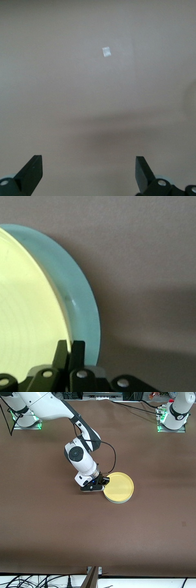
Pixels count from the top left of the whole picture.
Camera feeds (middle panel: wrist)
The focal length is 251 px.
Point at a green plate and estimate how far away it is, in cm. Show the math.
Pixel: (78, 297)
Endpoints: (28, 227), (100, 343)
Span in pixels = √((100 − 28)² + (343 − 227)²) = 137 px
True span ≈ 11.4 cm
Distance from the camera = focal length × true span ÷ span in pixels = 251 × 11.4 ÷ 137 = 20.9 cm
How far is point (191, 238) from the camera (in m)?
0.18
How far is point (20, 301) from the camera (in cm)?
18.0
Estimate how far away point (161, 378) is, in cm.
18.9
